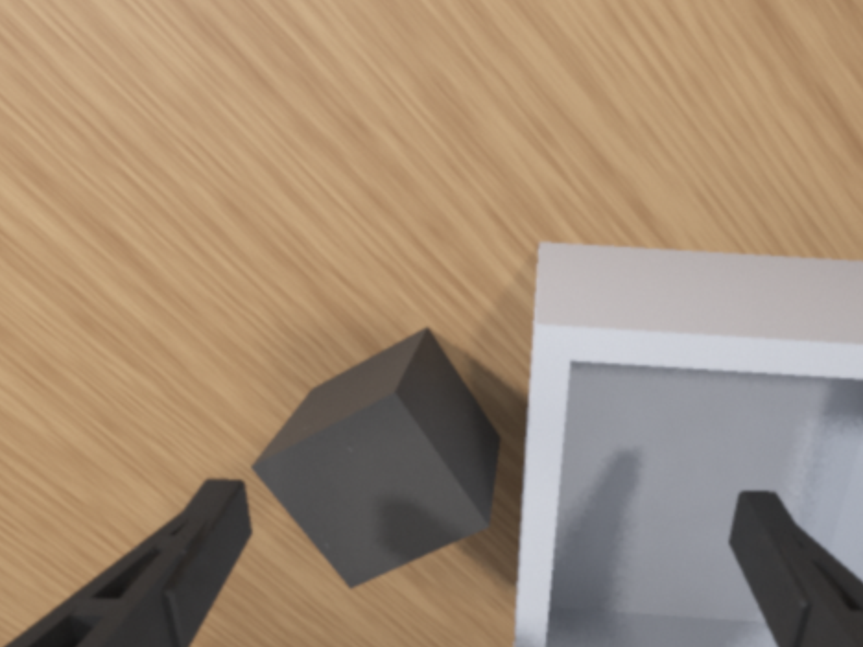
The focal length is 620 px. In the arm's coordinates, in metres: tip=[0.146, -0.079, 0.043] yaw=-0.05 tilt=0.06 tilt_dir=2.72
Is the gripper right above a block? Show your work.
Block: at (386, 461)
Where the gripper would land: (510, 374)
Gap right in the picture: about -0.026 m
Gap up in the picture: about -0.004 m
Picture right, in the arm's axes = (cos(yaw), sin(yaw)) = (cos(-0.05), sin(-0.05)) = (0.999, -0.050)
Picture up, in the arm's axes = (-sin(yaw), cos(yaw)) = (0.050, 0.999)
Move = gap right * picture right + gap up * picture up = -0.026 * (0.999, -0.050) + (-0.004) * (0.050, 0.999) = (-0.026, -0.003) m
Target = tip + move = (0.146, -0.079) + (-0.026, -0.003) = (0.120, -0.082) m
Length of the move = sqrt((-0.026)^2 + (-0.003)^2) = 0.026 m
Lined up (within 0.02 m)? 0.026 >= 0.02, so no
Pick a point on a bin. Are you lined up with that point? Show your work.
Bin: at (836, 454)
Where the gripper would land: (510, 374)
Gap right in the picture: about 0.096 m
Gap up in the picture: about -0.018 m
Picture right, in the arm's axes = (cos(yaw), sin(yaw)) = (cos(-0.05), sin(-0.05)) = (0.999, -0.050)
Picture up, in the arm's axes = (-sin(yaw), cos(yaw)) = (0.050, 0.999)
Move = gap right * picture right + gap up * picture up = 0.096 * (0.999, -0.050) + (-0.018) * (0.050, 0.999) = (0.095, -0.023) m
Target = tip + move = (0.146, -0.079) + (0.095, -0.023) = (0.241, -0.102) m
Length of the move = sqrt(0.095^2 + (-0.023)^2) = 0.098 m
Lined up (within 0.02 m)? 0.098 >= 0.02, so no
